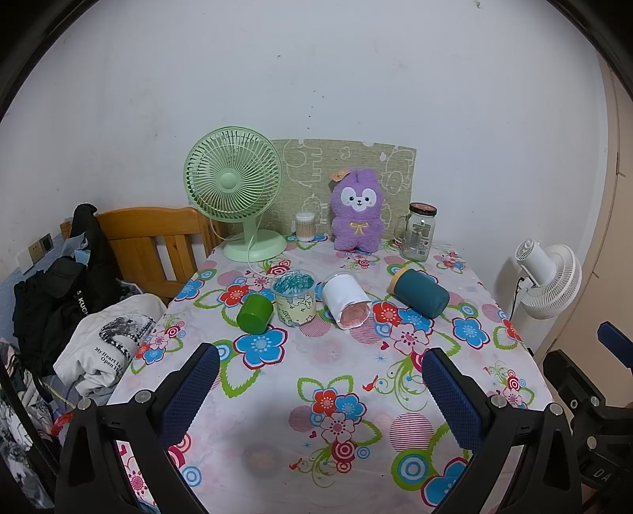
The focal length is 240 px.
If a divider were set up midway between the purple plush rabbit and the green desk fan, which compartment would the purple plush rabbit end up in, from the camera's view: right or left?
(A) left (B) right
(B)
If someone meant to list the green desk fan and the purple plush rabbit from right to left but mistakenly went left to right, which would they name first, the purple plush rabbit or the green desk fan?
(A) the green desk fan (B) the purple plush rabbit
(A)
